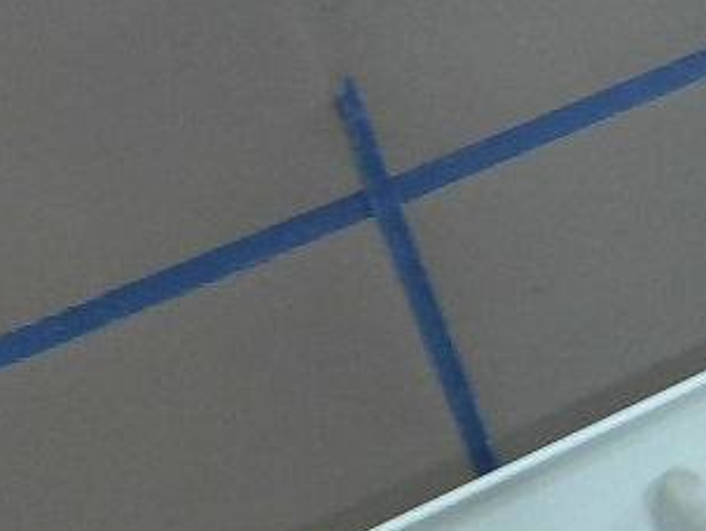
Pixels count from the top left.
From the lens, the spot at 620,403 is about 38.3 centimeters away.
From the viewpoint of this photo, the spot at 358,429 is 35.8 centimeters away.
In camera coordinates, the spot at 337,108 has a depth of 36.3 centimeters.
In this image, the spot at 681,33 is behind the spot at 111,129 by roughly 5.7 centimeters.
